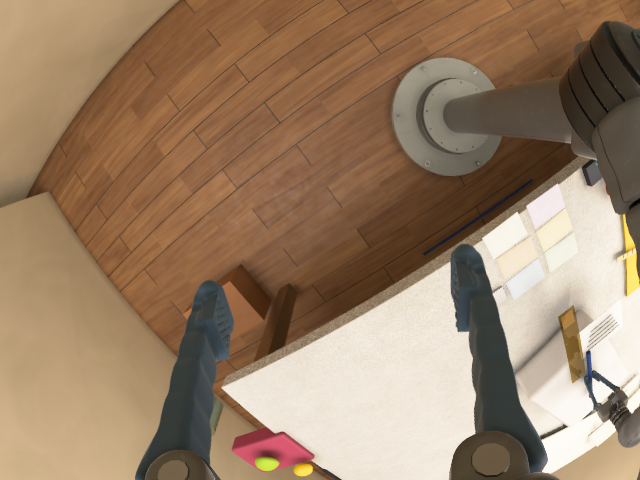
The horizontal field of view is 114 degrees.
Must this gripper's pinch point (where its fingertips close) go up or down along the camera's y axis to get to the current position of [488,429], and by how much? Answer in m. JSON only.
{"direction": "down", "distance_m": 0.021}

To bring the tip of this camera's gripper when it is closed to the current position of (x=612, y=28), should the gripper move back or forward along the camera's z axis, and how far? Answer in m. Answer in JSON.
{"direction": "back", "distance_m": 0.037}

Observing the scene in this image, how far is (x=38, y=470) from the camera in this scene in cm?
68.6

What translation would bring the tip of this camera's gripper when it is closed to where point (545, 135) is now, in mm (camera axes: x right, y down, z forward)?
(495, -261, 394)

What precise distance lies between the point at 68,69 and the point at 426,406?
2013 millimetres

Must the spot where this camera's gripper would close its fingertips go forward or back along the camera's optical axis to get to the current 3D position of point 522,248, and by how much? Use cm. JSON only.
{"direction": "forward", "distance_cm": 56.5}

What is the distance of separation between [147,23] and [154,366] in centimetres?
187.4

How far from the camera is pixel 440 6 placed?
3.691 feet

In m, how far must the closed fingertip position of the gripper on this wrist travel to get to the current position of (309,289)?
1.46

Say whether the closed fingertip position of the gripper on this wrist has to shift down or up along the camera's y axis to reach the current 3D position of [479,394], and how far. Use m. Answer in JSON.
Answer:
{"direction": "down", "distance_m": 0.019}

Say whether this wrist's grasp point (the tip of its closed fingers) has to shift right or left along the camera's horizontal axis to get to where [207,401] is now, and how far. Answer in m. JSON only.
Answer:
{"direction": "left", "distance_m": 0.053}

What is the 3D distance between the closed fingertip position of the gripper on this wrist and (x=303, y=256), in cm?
138.8

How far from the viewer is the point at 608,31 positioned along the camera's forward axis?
144 mm

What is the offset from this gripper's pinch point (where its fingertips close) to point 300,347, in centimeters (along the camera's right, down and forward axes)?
(-6.5, 28.0, 70.6)

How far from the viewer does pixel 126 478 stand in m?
1.02

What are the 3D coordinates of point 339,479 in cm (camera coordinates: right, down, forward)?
(8.4, 102.7, 110.9)

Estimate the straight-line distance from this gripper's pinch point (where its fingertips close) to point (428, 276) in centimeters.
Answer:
66.5

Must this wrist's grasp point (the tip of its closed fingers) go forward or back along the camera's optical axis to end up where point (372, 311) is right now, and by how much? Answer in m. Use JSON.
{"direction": "forward", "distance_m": 0.647}

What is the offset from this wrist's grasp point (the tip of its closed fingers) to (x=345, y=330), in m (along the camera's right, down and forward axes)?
(0.060, 0.218, 0.670)

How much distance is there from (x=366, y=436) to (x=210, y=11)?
75.45 inches
